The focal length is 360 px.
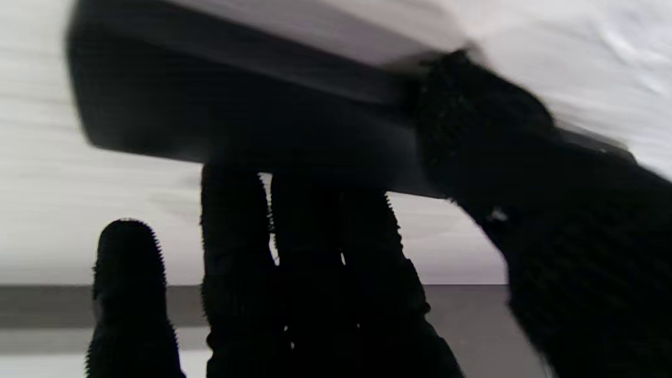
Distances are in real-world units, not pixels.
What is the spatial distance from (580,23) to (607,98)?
1.24 inches

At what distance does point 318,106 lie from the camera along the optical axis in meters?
0.074

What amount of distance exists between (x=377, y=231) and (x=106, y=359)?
75 mm

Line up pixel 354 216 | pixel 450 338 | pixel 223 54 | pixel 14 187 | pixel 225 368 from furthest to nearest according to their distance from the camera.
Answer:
pixel 450 338
pixel 14 187
pixel 354 216
pixel 225 368
pixel 223 54

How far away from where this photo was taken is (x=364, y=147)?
8.8 centimetres

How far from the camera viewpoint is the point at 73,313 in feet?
1.114

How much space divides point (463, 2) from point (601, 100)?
0.173ft

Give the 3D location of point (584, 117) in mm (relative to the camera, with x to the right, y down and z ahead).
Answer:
(68, -20, 96)

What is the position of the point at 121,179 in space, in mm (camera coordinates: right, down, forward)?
(-75, -3, 128)

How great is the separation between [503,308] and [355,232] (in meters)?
0.440

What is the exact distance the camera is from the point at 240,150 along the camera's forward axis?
8.7 cm

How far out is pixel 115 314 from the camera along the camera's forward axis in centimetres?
9.4

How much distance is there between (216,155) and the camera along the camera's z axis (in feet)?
0.292

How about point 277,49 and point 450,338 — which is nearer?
point 277,49

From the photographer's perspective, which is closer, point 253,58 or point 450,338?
point 253,58

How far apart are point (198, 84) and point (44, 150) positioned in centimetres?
7.3

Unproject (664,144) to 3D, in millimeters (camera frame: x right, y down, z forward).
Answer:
(107, -14, 111)

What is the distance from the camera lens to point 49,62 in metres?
0.076

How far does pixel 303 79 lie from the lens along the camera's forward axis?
0.225 feet

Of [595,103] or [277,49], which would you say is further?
[595,103]

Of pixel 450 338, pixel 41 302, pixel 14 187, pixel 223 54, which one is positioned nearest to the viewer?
pixel 223 54

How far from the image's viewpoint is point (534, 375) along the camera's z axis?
0.446 metres

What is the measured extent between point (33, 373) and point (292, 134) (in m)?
0.389
